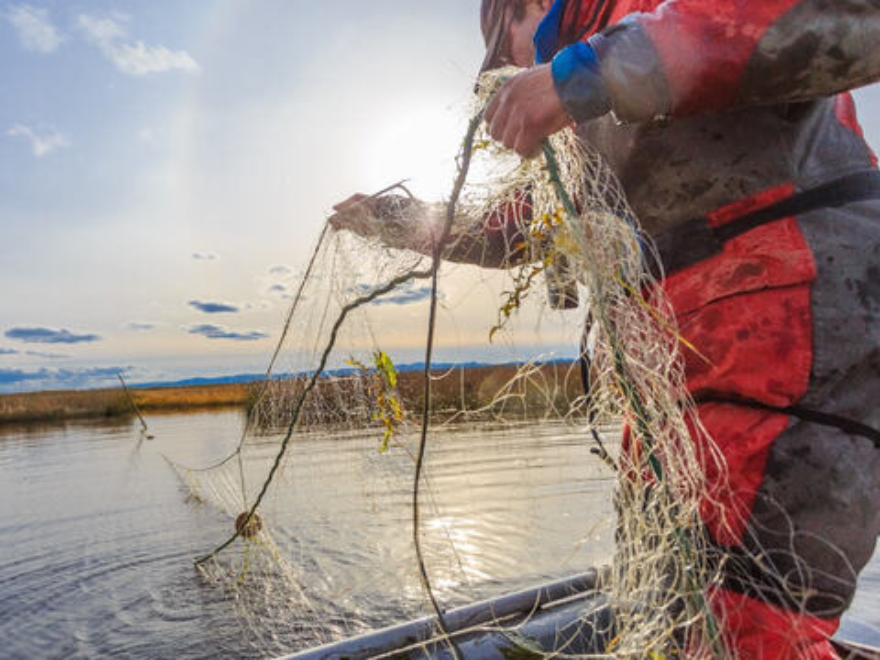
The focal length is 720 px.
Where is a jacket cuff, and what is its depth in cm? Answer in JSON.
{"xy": [580, 81], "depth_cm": 80.4}
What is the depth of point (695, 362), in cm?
91.8
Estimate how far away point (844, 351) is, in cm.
83.3
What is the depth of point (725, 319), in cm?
88.3
